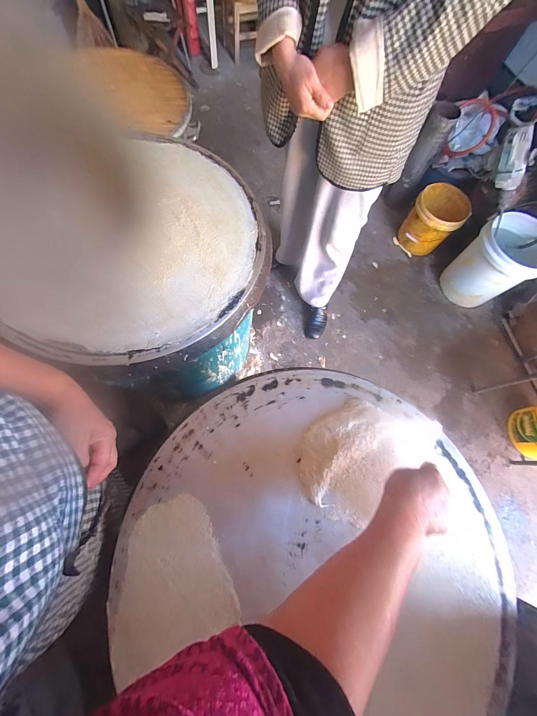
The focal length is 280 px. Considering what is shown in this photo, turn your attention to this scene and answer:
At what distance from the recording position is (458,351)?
1.459 metres

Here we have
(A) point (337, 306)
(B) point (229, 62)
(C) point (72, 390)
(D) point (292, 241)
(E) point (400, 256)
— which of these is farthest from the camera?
(B) point (229, 62)

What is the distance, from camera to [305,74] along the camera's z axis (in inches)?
22.12

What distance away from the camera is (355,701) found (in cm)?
18.1

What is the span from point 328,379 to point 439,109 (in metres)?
1.444

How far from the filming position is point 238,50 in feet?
6.288

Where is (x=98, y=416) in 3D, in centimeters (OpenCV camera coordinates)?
(-21.9, 7.5, 36.1)

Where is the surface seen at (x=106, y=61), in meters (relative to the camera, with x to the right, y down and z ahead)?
(-0.666, -1.224, 1.154)

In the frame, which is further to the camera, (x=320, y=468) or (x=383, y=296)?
(x=383, y=296)

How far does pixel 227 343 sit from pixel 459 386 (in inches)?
49.15

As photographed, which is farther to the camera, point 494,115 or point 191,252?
point 494,115

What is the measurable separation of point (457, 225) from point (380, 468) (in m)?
1.433

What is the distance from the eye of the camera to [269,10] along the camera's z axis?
54.2 cm

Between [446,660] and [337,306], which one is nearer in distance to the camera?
[446,660]

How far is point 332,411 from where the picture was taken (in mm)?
520

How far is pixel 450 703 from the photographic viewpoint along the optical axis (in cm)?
40.7

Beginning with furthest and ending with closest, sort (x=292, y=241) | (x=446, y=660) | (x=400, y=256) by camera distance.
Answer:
1. (x=400, y=256)
2. (x=292, y=241)
3. (x=446, y=660)

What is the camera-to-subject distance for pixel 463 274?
1.394m

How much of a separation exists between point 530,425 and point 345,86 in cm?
147.0

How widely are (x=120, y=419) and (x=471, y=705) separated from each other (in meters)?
1.170

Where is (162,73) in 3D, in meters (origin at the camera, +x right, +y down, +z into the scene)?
(-0.408, -1.098, 1.081)

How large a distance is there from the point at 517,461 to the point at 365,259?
4.018 ft

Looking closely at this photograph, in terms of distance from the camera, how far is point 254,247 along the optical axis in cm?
65.2
